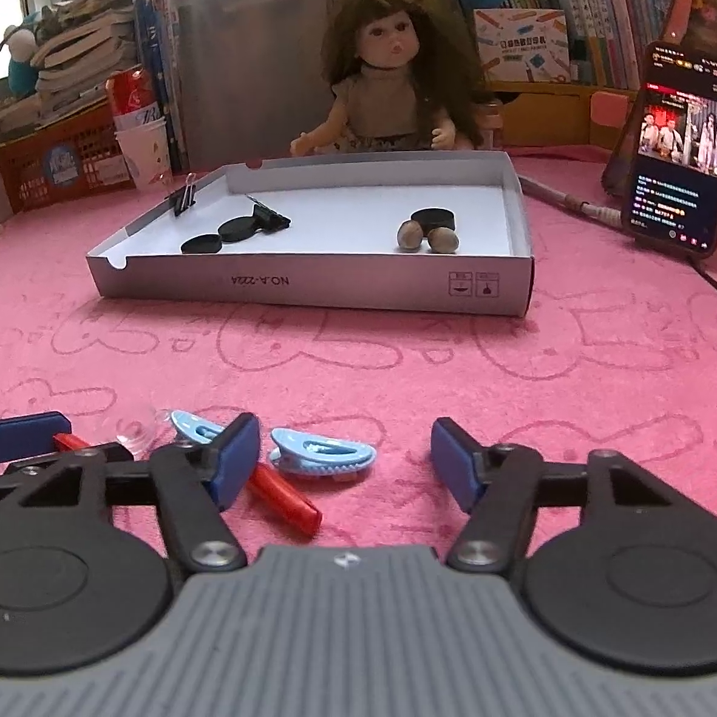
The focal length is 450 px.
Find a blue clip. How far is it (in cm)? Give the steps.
Pixel: (300, 455)
Edge pixels: (274, 448), (369, 467)
Span in the image = sqrt((369 - 274)^2 + (467 - 448)^2) = 97 px
Actual span: about 3.5 cm
Distance from the camera = focal length * actual span / span in the image = 450 * 3.5 / 97 = 16.2 cm
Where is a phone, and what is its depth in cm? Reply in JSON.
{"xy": [675, 189], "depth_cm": 25.9}
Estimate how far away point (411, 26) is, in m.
0.414
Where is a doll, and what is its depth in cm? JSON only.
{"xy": [405, 79], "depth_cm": 44.6}
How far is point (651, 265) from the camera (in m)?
0.263
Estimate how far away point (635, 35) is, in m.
0.419
